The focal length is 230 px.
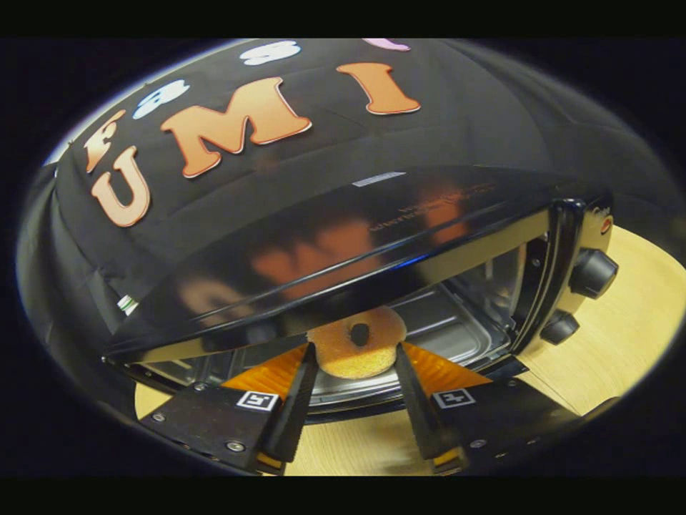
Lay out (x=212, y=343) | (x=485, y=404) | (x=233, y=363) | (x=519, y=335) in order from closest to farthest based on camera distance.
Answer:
(x=485, y=404) < (x=212, y=343) < (x=519, y=335) < (x=233, y=363)

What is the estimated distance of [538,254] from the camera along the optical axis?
87 mm

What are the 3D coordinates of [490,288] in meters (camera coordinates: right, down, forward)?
(0.099, 0.023, 0.133)

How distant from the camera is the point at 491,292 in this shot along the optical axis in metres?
0.133

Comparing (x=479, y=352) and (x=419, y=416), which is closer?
(x=419, y=416)

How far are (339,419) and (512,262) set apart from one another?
18.6cm

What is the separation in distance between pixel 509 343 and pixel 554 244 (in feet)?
0.302

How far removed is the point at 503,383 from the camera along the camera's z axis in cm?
6.3

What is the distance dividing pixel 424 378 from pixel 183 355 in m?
0.120

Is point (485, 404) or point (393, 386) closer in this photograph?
point (485, 404)

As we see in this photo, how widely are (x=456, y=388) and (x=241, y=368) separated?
0.209 metres

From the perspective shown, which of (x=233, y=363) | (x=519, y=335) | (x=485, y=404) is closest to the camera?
(x=485, y=404)

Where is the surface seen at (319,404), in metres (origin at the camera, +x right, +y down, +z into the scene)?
(-0.020, 0.127, 0.144)

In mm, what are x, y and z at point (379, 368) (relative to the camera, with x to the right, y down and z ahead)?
(23, 81, 132)

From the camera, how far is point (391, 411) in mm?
145

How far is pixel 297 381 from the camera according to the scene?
9.5 cm

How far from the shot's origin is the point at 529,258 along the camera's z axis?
0.304 feet

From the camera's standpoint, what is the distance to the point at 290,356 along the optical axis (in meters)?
0.123

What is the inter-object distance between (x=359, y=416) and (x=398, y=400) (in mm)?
38

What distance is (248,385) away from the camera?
8.6 cm

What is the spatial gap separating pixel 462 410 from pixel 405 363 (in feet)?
0.190

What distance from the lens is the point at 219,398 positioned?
6.4cm

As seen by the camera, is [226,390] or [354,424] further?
[354,424]
